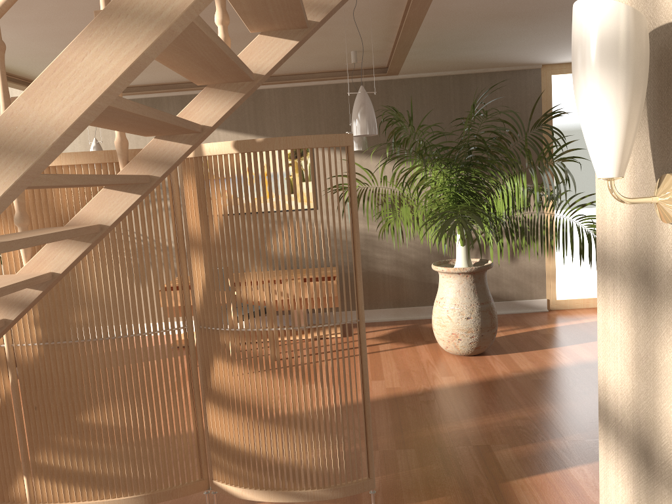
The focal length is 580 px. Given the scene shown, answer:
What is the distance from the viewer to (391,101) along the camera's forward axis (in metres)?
5.64

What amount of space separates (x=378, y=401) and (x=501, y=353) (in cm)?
132

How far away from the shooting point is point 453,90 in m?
5.61

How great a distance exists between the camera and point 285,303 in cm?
240

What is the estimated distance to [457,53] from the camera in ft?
15.5

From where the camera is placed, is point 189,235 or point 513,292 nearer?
point 189,235

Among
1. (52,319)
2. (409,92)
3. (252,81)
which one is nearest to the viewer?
(252,81)

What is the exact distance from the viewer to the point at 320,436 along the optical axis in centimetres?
247

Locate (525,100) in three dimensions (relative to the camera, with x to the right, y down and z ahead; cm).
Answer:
(183, -146, 560)

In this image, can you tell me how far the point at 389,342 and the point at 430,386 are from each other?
1.15 meters

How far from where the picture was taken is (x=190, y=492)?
262 cm

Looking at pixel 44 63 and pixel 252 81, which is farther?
pixel 44 63

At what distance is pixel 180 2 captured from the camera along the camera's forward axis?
47.1 inches

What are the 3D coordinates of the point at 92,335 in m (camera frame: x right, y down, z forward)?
(-1.02, 0.35, 2.45)

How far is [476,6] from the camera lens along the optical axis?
11.2 feet

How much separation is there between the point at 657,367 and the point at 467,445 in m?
2.26

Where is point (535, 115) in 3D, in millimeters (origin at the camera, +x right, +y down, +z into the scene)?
(1929, -1321, 5619)

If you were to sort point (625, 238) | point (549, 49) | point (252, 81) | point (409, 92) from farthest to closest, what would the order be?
1. point (409, 92)
2. point (549, 49)
3. point (252, 81)
4. point (625, 238)

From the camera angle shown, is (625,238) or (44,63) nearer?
(625,238)

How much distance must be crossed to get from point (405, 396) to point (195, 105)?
248 cm

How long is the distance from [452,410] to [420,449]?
547 millimetres

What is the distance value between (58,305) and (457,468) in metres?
2.01

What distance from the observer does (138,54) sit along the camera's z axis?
47.8 inches
